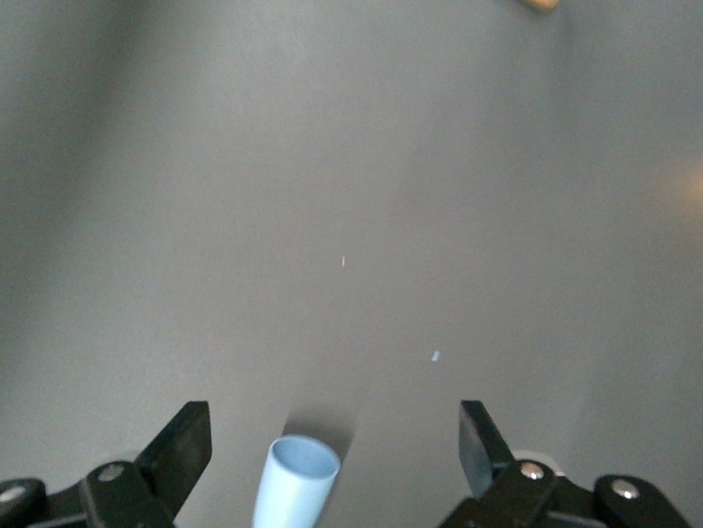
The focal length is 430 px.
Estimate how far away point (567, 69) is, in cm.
52.2
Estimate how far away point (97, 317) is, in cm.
46.8
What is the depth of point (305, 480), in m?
0.44
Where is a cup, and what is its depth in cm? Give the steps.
Location: (301, 468)
Opposite edges: (261, 477), (327, 494)
Size in pixels = √((327 − 261)² + (494 − 477)²) = 68 px
Real size ≈ 7.6 cm
Depth = focal length × real size / size in pixels = 430 × 7.6 / 68 = 48.1 cm
